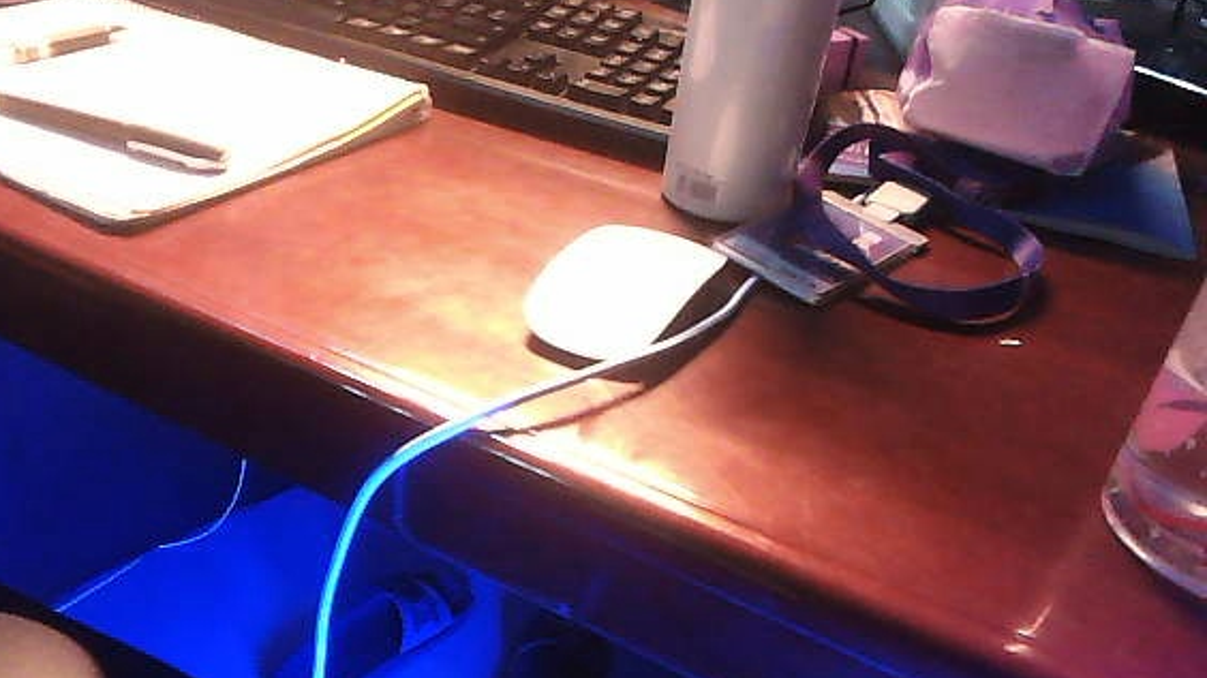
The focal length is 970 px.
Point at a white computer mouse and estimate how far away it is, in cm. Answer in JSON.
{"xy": [604, 298], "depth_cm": 39.5}
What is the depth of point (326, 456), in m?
0.37
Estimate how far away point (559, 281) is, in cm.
40.5
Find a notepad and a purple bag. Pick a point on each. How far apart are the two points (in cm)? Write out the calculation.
Notepad: pixel (281, 108), depth ≈ 52.5 cm
Purple bag: pixel (1009, 75), depth ≈ 49.7 cm
Gap across the image ≈ 37.8 cm
Depth gap = 52.5 - 49.7 = 2.8 cm
Distance = √(gap across the image² + depth gap²) = √(37.8² + 2.8²) = 37.9 cm
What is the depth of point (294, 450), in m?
0.38
